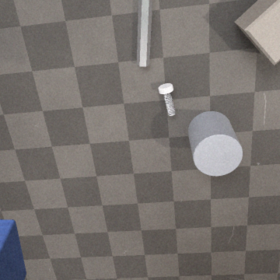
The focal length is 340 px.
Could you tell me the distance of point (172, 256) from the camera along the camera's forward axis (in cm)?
30.3

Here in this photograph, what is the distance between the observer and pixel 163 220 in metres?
0.283

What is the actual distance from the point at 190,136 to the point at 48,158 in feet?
0.355

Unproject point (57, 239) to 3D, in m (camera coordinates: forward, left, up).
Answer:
(0.297, 0.073, -0.087)

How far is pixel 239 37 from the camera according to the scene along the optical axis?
0.211 m

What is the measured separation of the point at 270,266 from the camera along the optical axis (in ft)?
0.997

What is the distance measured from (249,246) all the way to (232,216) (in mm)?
37

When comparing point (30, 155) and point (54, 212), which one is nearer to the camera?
point (30, 155)

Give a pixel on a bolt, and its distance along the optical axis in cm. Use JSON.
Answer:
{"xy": [168, 97], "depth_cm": 22.4}

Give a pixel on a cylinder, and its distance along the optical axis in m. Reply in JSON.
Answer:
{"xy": [214, 144], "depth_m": 0.207}

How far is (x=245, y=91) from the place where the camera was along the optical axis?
0.227m

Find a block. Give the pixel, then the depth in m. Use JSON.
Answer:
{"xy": [276, 27], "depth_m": 0.181}

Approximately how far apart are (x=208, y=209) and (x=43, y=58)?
0.170m

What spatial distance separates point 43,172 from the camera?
0.264 meters

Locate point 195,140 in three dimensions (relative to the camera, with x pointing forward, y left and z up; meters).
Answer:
(0.214, -0.035, 0.000)

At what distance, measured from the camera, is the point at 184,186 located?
266 millimetres

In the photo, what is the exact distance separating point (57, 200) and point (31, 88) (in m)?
0.097

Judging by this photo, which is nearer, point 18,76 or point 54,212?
point 18,76

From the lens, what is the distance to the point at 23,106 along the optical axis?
23.7 cm
